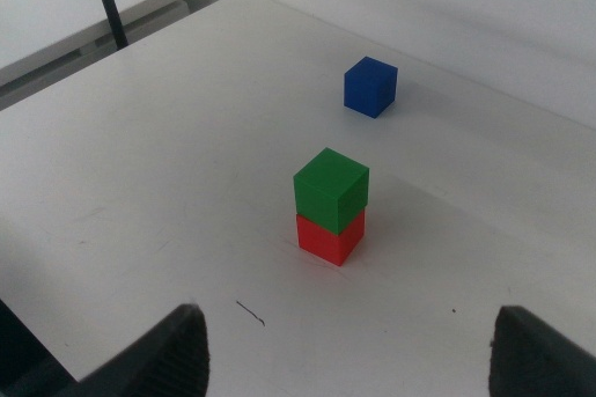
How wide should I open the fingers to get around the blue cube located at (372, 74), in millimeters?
71
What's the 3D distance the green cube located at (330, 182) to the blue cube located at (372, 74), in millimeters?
250
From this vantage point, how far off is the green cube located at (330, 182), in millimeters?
463
